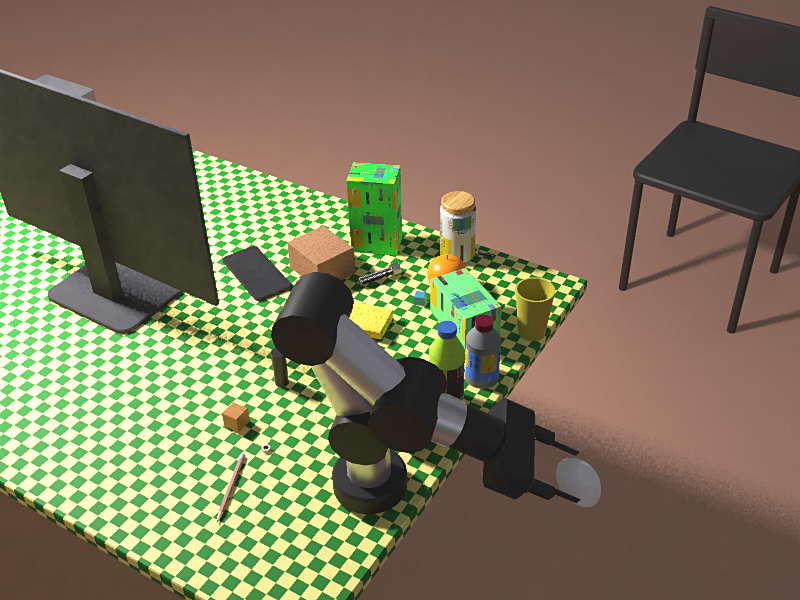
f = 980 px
Q1. What distance is point (x=238, y=405) from the camera at? In metres, please.
A1. 1.59 meters

Q2. How far back from the lens is the phone seen at (x=256, y=273)? In metres, please.
A2. 1.90 meters

Q3. What's the camera's distance to the cup seen at (x=533, y=307)? In metres, please.
A3. 1.68 meters

Q4. depth from camera for point (x=348, y=463)
In metres, please.
A4. 1.44 meters

Q5. For this image, determine the depth of the monitor seen at (x=106, y=201). In metres, please.
A5. 1.71 meters

